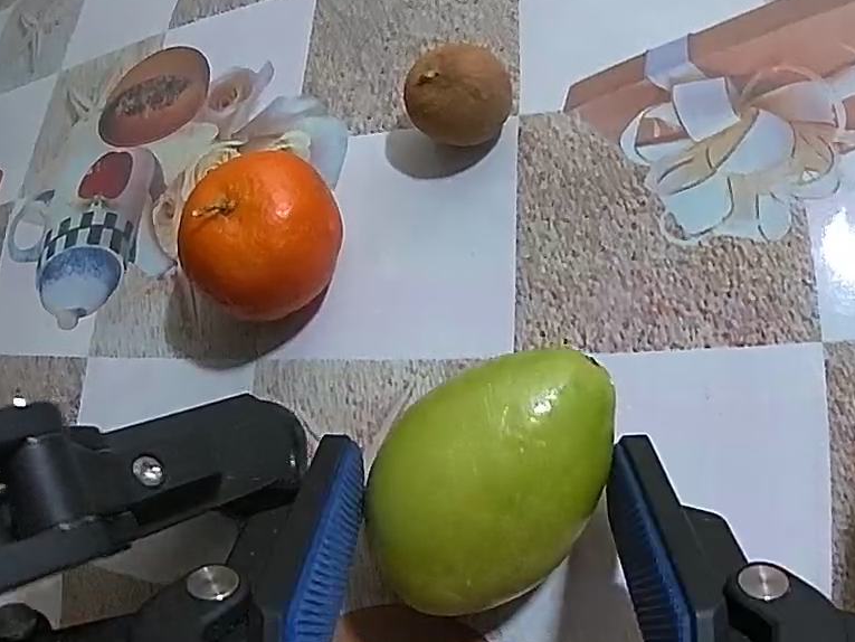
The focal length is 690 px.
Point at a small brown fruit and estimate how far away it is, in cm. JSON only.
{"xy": [459, 92], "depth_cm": 15.0}
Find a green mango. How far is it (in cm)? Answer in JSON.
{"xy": [484, 490], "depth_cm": 10.5}
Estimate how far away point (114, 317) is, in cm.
18.7
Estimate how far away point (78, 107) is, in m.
0.230
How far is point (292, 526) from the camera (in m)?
0.090
